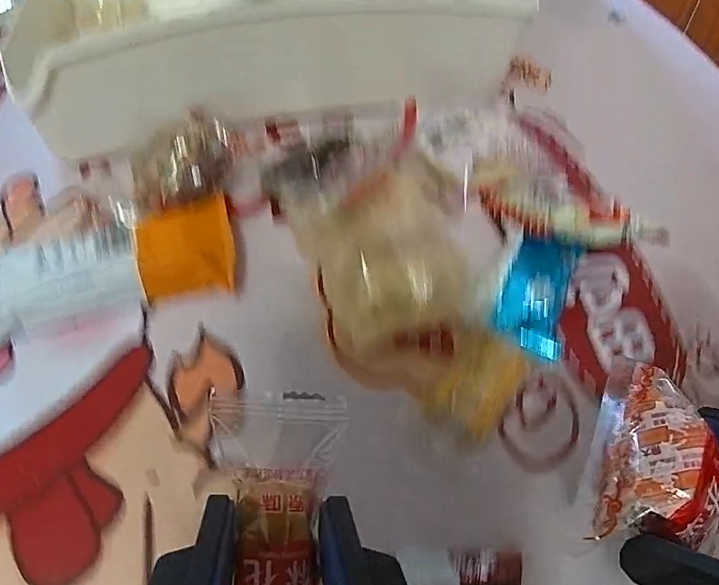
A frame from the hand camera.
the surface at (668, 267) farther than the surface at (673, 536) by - 16.9 cm
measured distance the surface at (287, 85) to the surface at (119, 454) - 21.7 cm
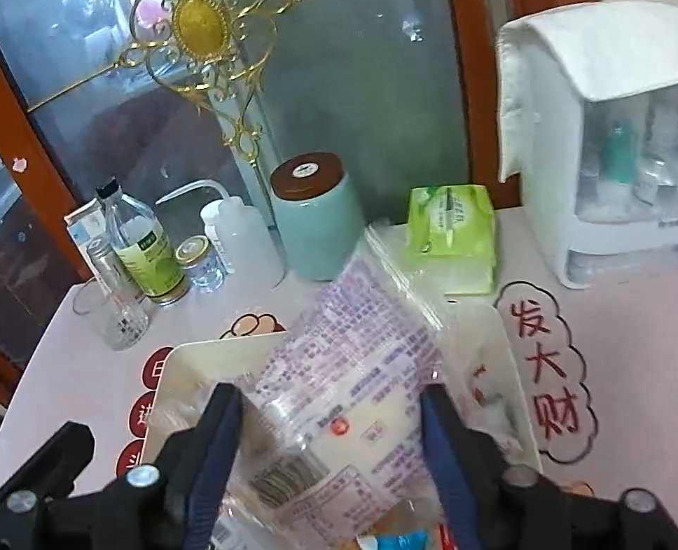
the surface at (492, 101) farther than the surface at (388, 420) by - 37.5 cm
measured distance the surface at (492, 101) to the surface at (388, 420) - 49.1 cm
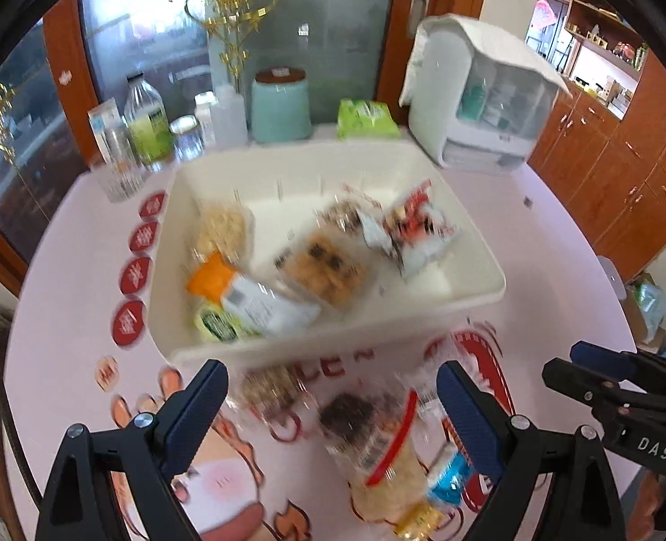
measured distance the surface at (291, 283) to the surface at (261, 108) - 33.2 cm
